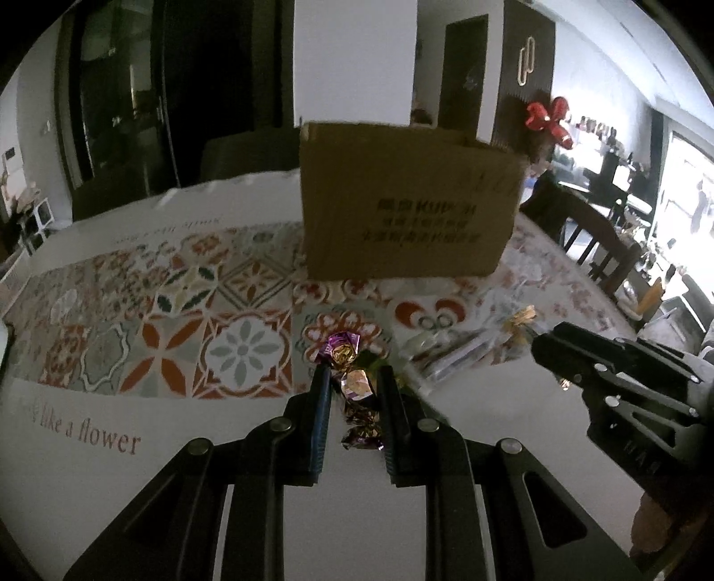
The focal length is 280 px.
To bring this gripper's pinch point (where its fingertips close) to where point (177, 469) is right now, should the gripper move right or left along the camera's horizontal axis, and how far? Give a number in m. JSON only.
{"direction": "left", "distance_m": 0.045}

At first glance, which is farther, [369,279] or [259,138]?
[259,138]

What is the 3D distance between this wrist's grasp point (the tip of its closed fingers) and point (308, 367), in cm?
9.6

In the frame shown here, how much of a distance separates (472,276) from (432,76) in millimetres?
3789

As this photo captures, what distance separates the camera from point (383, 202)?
0.770ft

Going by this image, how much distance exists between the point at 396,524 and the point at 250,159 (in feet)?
2.453

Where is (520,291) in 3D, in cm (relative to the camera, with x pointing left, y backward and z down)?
(-20.9, -29.8, -1.5)

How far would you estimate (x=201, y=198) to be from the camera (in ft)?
1.635

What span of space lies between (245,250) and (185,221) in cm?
19.6

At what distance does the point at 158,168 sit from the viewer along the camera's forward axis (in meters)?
1.163

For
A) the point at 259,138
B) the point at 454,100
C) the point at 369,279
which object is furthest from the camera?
the point at 454,100

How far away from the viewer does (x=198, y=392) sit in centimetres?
19.2

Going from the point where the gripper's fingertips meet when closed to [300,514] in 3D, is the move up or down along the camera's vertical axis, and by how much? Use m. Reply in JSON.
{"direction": "down", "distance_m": 0.097}

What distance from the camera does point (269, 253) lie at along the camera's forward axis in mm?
336

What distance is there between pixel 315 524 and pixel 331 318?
178 mm

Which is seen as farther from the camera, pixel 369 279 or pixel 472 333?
pixel 369 279

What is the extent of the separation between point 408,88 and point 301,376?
4.800 ft

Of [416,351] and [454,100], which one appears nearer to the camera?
[416,351]

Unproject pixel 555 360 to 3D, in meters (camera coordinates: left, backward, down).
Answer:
(-0.107, -0.115, 0.030)

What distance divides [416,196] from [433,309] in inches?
4.43

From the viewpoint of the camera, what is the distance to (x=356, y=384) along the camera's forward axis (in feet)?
0.361

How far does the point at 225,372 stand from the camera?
20.8 cm

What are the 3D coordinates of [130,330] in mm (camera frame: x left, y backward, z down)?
(251, -231, 30)

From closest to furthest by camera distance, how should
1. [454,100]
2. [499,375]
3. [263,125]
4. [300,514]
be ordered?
[300,514], [499,375], [263,125], [454,100]

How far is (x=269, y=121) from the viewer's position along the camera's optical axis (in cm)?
117.9

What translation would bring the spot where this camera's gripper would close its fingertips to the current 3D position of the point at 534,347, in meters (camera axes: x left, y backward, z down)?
(-0.104, -0.001, -0.010)

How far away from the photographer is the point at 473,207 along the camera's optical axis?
244 mm
